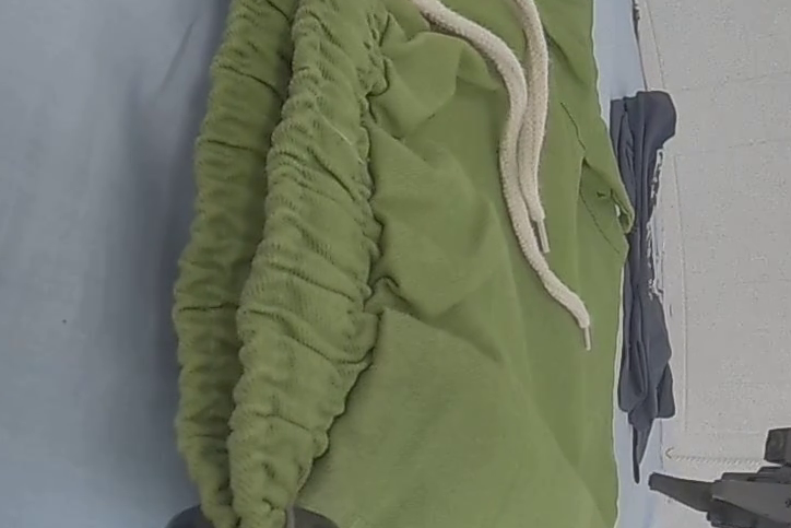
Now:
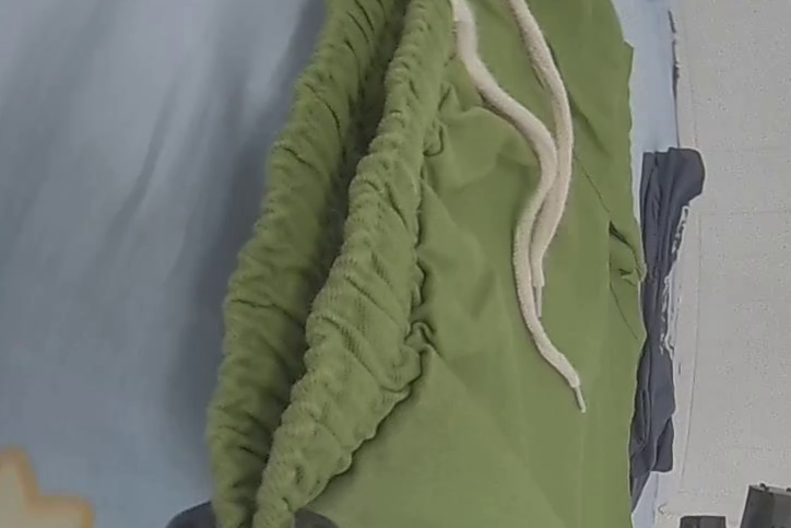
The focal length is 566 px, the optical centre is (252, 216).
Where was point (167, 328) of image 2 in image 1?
[74, 392]
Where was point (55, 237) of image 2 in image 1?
out of view
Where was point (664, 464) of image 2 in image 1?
[667, 409]
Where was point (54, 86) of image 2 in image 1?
out of view
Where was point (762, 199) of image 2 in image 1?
[735, 133]
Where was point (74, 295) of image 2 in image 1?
out of view
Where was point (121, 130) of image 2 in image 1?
out of view
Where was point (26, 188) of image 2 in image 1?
out of view
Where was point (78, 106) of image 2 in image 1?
out of view
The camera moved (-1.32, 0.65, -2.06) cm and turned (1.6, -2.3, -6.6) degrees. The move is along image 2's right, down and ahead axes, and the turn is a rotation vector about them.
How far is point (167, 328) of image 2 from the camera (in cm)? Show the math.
In image 1: (74, 392)
Lens distortion: too large to triangulate
Depth by eye ≈ 11.4 cm
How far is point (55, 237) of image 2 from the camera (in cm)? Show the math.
In image 1: out of view, so can't triangulate
Depth by eye ≈ 9.7 cm
